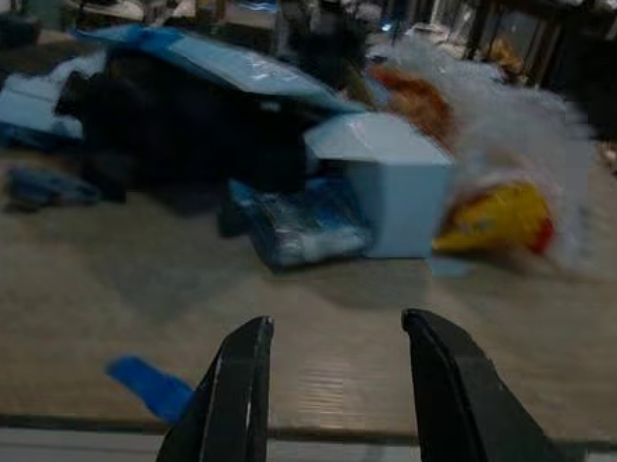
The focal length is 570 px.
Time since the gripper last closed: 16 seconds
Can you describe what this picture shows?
A blurry, dim view past two dark gripper fingers shows a cluttered tabletop with packets, a pale box-like object, a dark bulky item and a clear plastic bag.
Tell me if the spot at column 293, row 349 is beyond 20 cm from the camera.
yes
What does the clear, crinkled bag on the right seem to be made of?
Thin plastic
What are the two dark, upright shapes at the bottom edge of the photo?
The gripper's fingers
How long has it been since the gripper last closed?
It has been 16 seconds since the gripper last closed.
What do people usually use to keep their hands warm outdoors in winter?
Gloves or mittens
